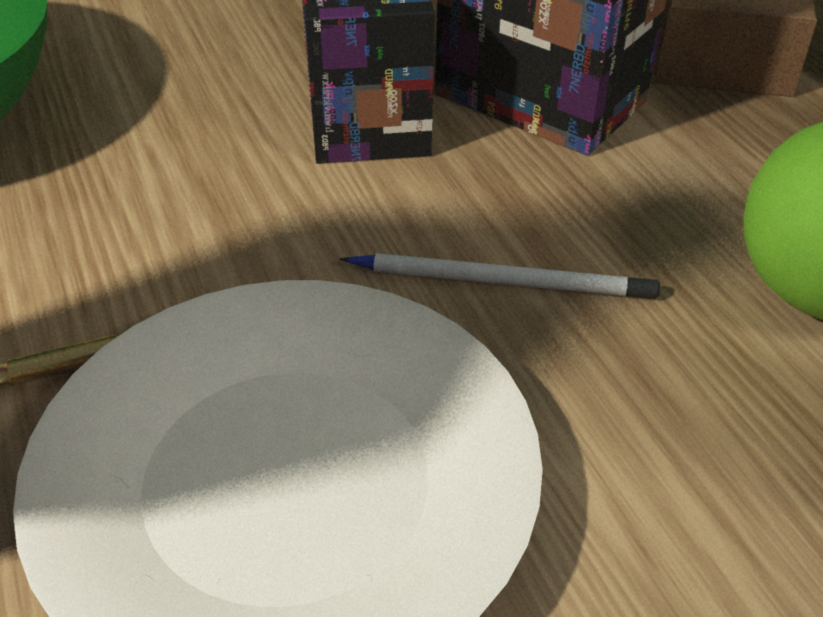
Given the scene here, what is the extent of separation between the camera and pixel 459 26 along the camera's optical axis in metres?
0.496

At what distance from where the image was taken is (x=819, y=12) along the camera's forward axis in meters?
0.604

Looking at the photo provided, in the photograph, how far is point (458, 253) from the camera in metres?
0.439

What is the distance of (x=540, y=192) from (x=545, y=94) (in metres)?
0.052

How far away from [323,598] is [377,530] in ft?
0.099

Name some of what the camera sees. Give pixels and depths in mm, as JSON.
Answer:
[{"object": "pen", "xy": [508, 275], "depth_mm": 419}, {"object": "box", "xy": [370, 78], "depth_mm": 457}]

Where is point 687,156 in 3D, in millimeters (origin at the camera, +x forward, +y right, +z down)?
(494, 138, -76)

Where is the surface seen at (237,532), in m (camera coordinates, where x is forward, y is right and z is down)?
(0.330, -0.058, 0.075)

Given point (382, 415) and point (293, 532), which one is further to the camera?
point (382, 415)

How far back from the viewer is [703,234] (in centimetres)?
45.0

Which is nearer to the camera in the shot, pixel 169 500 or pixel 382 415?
pixel 169 500

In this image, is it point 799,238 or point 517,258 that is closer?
point 799,238

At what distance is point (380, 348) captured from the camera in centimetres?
38.2

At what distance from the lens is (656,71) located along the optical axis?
54.3 centimetres

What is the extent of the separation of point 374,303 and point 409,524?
0.096 m

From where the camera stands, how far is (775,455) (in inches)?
14.13

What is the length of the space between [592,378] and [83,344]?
19.9 centimetres

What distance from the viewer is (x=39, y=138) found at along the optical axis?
0.502 meters
